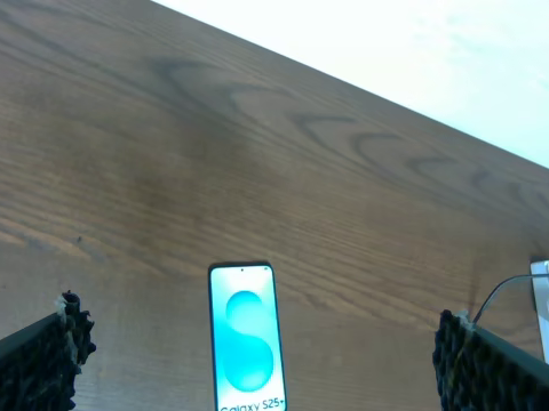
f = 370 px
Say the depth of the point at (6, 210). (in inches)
13.8 inches.
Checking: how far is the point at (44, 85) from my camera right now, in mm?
400 millimetres.
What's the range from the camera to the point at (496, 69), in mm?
528 millimetres.
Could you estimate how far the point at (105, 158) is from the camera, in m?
0.403 metres.
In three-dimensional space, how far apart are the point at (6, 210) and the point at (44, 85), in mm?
148 millimetres.
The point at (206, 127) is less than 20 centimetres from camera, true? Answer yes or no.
No.
